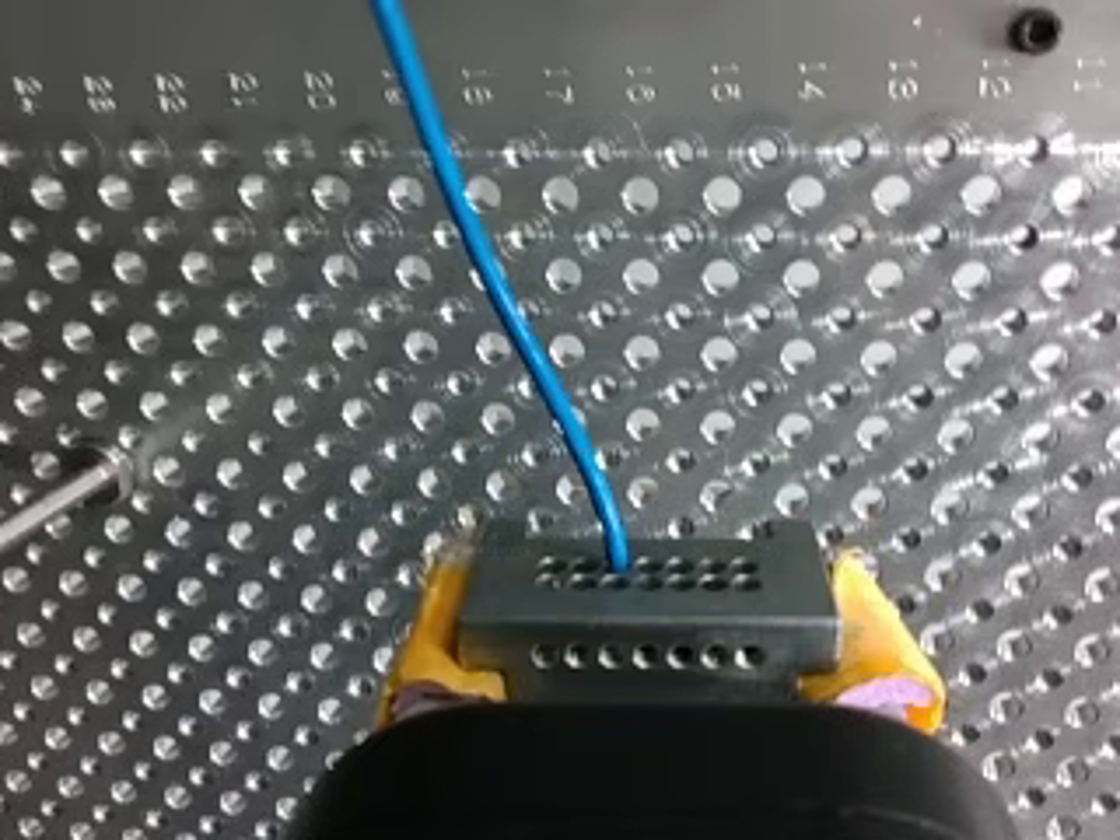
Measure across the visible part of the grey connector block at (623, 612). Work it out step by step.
Actual size ≈ 4.4 cm
Edges: (456, 612), (834, 612)
Size in pixels = 834 − 456 = 378 px
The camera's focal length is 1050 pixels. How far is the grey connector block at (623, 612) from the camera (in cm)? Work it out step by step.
Distance = focal length × actual size ÷ size in pixels = 1050 × 4.4 ÷ 378 = 12.2 cm
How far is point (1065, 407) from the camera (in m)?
0.262
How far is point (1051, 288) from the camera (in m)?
0.252
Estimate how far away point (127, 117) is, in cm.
27.2
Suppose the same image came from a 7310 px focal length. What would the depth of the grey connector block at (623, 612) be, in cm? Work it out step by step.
Distance = focal length × actual size ÷ size in pixels = 7310 × 4.4 ÷ 378 = 85.1 cm
